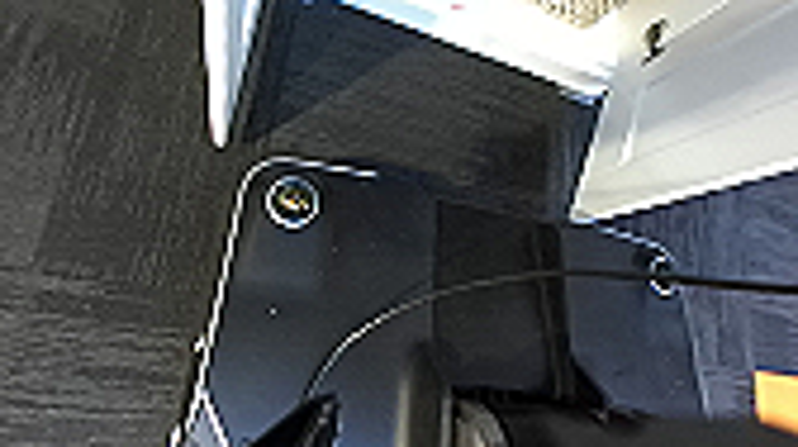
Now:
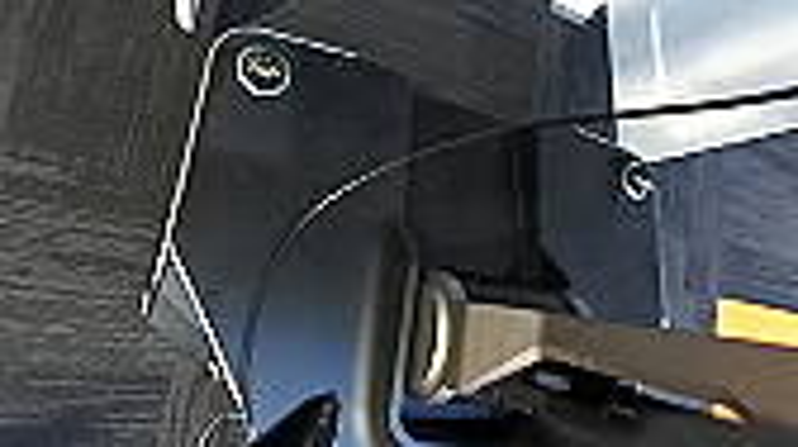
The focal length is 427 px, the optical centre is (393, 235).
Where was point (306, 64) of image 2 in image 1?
[333, 189]
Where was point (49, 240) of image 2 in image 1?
[78, 355]
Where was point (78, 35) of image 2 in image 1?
[112, 151]
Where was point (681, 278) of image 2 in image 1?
[714, 353]
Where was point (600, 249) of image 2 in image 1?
[633, 352]
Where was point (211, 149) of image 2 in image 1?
[243, 285]
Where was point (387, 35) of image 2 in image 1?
[403, 129]
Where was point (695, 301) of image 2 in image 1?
[733, 378]
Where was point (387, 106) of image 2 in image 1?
[412, 225]
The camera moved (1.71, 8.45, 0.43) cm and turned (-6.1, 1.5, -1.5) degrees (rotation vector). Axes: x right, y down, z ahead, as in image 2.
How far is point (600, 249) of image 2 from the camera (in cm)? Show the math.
In image 1: (633, 352)
Lens distortion: small
With the camera's turn undone = (633, 352) rotated by (6.1, -1.5, 1.5) degrees = (611, 309)
Disparity in y = 309 - 249 = 60 px
Pixels from centre = 309 - 235 = 74 px
Depth = (focal length · move down - pixels from centre · move ahead) / disparity = (427 · 8.45 - 74 · 0.43) / 60 = (3608.15 - 31.82) / 60 = 3576.33 / 60 = 59.6 cm
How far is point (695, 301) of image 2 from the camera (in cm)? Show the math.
In image 1: (733, 378)
Lens distortion: small
With the camera's turn undone = (733, 378) rotated by (6.1, -1.5, 1.5) degrees = (702, 335)
Disparity in y = 335 - 301 = 34 px
Pixels from centre = 335 - 235 = 100 px
Depth = (focal length · move down - pixels from centre · move ahead) / disparity = (427 · 8.45 - 100 · 0.43) / 34 = (3608.15 - 43) / 34 = 3565.15 / 34 = 104.9 cm
